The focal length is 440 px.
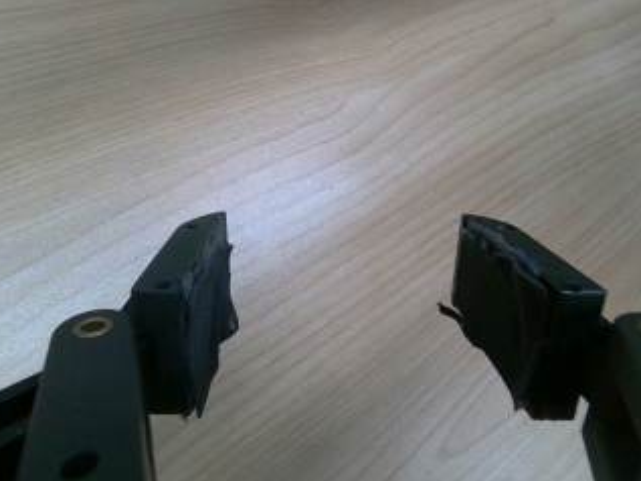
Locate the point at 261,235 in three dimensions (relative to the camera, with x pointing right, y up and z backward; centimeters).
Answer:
(-2.1, 0.2, -15.3)

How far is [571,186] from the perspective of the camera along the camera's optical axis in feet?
0.70

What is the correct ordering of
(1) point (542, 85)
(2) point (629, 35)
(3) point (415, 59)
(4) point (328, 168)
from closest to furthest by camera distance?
(4) point (328, 168), (3) point (415, 59), (1) point (542, 85), (2) point (629, 35)

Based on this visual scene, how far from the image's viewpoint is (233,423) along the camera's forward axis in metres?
0.13

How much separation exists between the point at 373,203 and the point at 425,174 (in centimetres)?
3.0

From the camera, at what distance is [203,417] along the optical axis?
0.420ft

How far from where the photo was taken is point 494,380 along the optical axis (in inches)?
6.53

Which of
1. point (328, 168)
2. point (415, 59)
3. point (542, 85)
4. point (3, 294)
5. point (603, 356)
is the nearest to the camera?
point (603, 356)

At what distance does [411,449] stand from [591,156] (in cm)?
17.4

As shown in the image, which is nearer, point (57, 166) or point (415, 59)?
point (57, 166)

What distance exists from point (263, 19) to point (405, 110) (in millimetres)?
72

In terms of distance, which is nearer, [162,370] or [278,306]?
[162,370]

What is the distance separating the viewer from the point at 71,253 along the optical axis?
13.0cm

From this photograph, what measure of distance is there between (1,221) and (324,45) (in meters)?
0.14

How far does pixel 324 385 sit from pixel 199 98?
11.3cm

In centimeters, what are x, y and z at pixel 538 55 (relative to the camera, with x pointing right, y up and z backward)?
(11.7, 9.9, -24.0)

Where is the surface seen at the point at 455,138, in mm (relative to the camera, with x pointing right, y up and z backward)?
(60, 46, -199)

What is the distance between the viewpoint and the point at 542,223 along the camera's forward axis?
0.657 ft

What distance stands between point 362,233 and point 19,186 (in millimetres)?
116

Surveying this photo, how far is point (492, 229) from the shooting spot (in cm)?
9.5

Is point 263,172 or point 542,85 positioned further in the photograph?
point 542,85

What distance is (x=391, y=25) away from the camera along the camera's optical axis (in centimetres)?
20.9

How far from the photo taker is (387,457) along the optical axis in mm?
143
